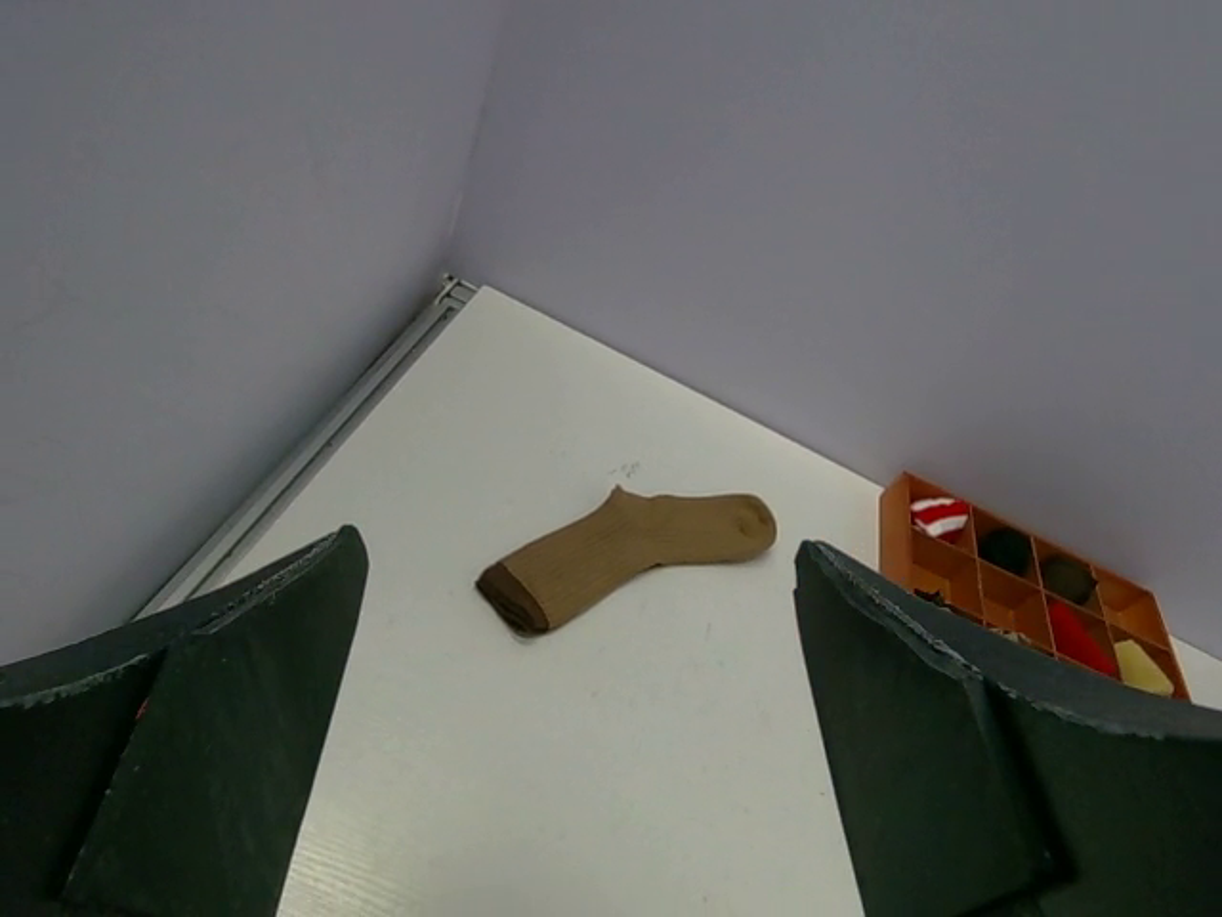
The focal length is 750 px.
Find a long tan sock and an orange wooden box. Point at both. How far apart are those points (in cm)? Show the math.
Long tan sock: at (566, 572), depth: about 65.6 cm
Orange wooden box: at (1007, 602), depth: about 82.7 cm
Gap in the image plane: about 48.6 cm
Depth gap = 82.7 - 65.6 = 17.1 cm
Straight-line distance = sqrt(gap in the image plane^2 + depth gap^2) = sqrt(48.6^2 + 17.1^2) = 51.5 cm
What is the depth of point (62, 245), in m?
0.323
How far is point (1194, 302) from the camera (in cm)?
67.7
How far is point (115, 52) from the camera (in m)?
0.305
